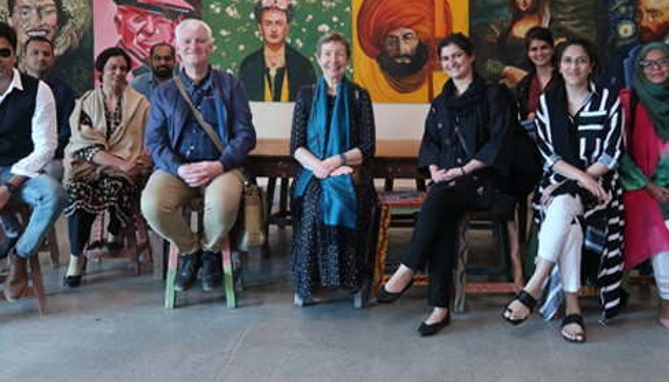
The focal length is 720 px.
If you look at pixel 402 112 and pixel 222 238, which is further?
pixel 402 112

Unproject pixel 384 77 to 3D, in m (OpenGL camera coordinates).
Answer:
(0.43, 0.98, -6.18)

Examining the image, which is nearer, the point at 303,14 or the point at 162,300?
the point at 162,300

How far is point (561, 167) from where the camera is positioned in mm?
3410

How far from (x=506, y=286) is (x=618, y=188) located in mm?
725

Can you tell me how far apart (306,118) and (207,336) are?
1218mm

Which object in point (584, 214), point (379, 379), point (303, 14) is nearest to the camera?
point (379, 379)

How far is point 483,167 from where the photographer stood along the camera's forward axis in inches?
138

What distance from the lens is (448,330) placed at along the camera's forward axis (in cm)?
331

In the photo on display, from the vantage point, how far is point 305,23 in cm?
615

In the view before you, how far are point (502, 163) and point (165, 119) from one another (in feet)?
5.78

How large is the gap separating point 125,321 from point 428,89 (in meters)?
3.60

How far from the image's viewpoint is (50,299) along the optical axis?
3811 mm

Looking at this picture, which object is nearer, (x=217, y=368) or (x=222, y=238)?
(x=217, y=368)

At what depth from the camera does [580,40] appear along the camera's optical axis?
11.1 feet

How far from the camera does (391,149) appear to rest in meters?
4.24

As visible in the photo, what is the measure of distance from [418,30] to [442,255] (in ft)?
10.3

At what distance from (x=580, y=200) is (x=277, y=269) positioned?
6.26ft

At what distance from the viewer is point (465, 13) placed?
605 centimetres

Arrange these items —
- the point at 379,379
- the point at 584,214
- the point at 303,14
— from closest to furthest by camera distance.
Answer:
the point at 379,379 < the point at 584,214 < the point at 303,14

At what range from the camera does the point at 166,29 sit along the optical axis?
6268 millimetres

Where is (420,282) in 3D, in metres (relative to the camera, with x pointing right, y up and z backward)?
(0.44, -0.47, -3.73)

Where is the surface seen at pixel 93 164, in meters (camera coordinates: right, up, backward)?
(-1.39, 0.15, -4.18)
